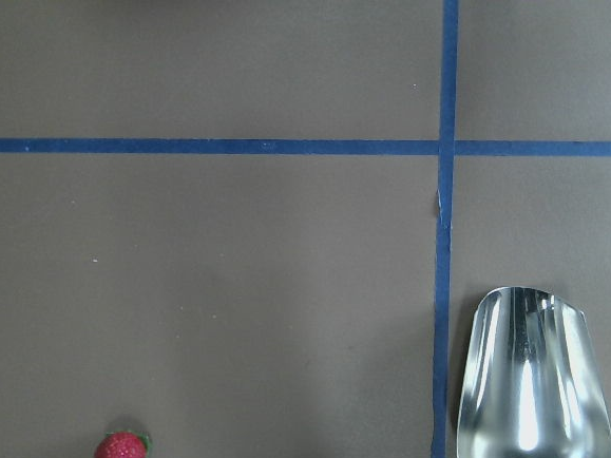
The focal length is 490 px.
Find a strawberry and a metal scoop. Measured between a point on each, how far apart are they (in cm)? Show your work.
Strawberry: pixel (121, 455), depth: about 32.3 cm
Metal scoop: pixel (530, 405), depth: about 32.3 cm
Offset across the image: about 27.3 cm
Depth offset = 32.3 - 32.3 = 0.0 cm
Total distance = sqrt(offset across the image^2 + depth offset^2) = sqrt(27.3^2 + 0.0^2) = 27.3 cm
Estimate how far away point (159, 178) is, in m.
0.333
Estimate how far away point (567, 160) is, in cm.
32.7
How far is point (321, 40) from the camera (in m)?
0.325
